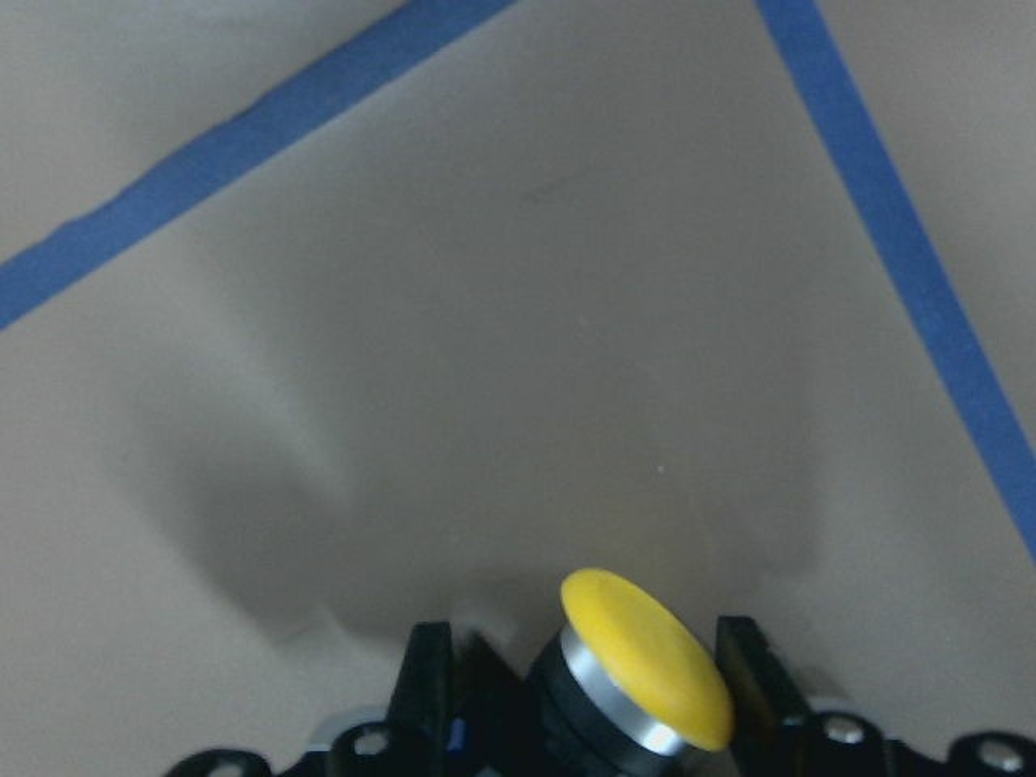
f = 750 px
**Question:** What is the true length of the yellow-capped button, not its size in pixels?
[A] 14.3cm
[B] 7.5cm
[C] 4.0cm
[D] 27.1cm
**Answer:** [C] 4.0cm

**Question:** What depth does the camera see the yellow-capped button at?
[A] 9.0cm
[B] 6.1cm
[C] 13.1cm
**Answer:** [C] 13.1cm

